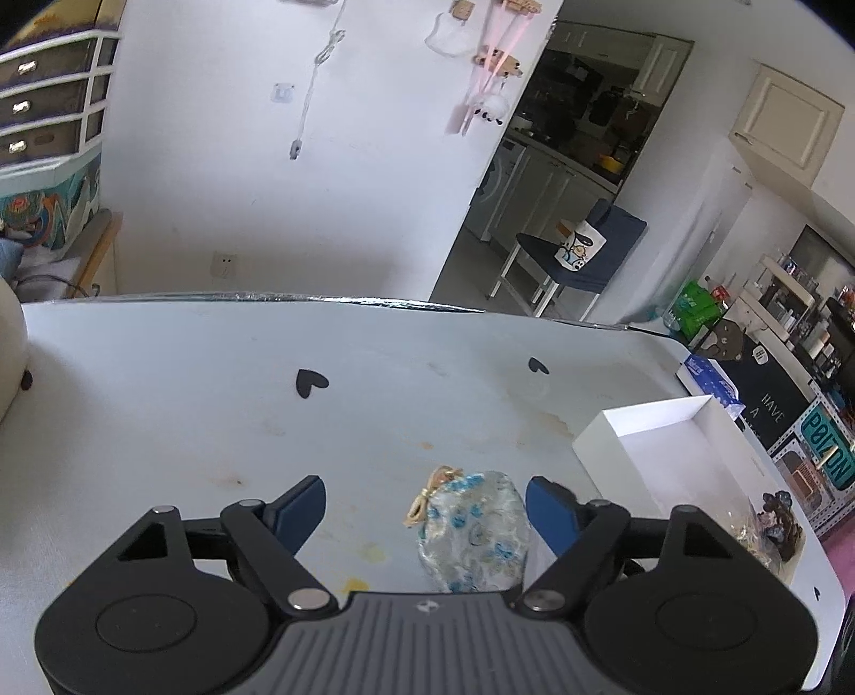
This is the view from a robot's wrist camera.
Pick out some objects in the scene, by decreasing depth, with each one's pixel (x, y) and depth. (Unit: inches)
- white washing machine: [486, 207]; 110.5 in
- green plastic bag: [695, 308]; 69.4 in
- white tote bag: [580, 247]; 64.2 in
- dark blue chair: [621, 230]; 63.1 in
- blue white packet: [701, 375]; 21.6 in
- white box: [648, 460]; 15.6 in
- blue floral pouch: [473, 530]; 8.3 in

